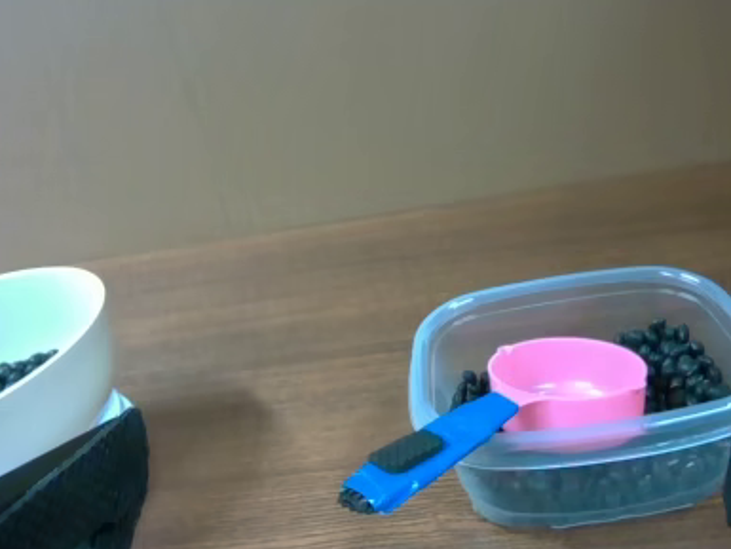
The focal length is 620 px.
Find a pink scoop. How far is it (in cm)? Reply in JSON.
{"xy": [574, 378], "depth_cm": 31.5}
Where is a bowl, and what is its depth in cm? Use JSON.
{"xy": [18, 314], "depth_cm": 39.2}
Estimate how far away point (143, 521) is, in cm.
32.6
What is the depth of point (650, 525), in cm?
28.0
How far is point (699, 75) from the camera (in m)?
0.592
